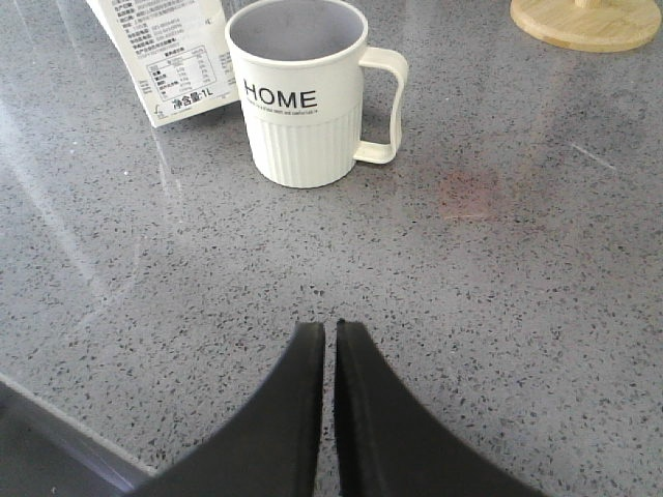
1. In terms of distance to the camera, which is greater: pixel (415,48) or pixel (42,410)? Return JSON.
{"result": "pixel (415,48)"}
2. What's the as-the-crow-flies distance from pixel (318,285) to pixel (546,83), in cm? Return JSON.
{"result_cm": 27.3}
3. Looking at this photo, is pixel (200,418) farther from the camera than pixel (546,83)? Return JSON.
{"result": false}
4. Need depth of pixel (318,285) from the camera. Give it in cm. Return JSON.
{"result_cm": 29.5}
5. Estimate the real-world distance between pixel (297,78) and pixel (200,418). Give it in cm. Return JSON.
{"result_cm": 18.3}
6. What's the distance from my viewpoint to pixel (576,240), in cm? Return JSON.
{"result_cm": 31.3}
